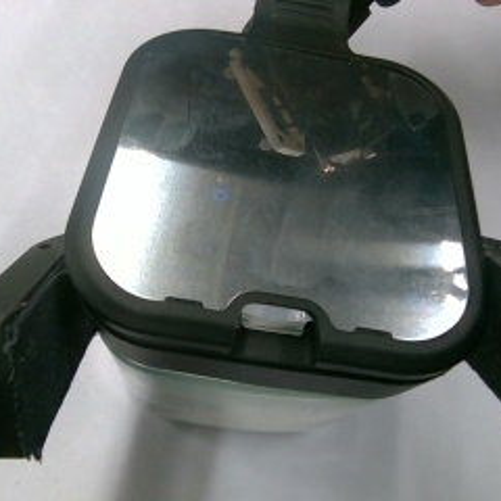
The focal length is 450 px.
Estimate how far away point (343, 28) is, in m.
0.105
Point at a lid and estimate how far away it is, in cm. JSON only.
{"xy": [274, 211], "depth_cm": 8.0}
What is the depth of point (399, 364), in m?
0.071
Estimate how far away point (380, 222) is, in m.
0.081
